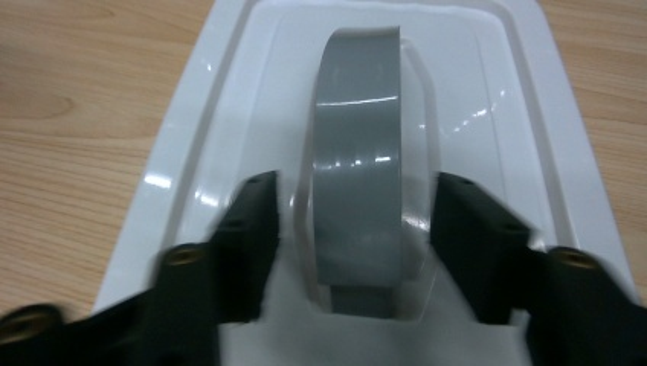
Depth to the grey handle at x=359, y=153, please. 3.3 in
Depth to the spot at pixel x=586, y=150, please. 5.6 in
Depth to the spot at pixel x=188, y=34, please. 6.9 in
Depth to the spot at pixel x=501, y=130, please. 5.8 in
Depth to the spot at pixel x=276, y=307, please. 4.5 in
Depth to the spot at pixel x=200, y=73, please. 6.3 in
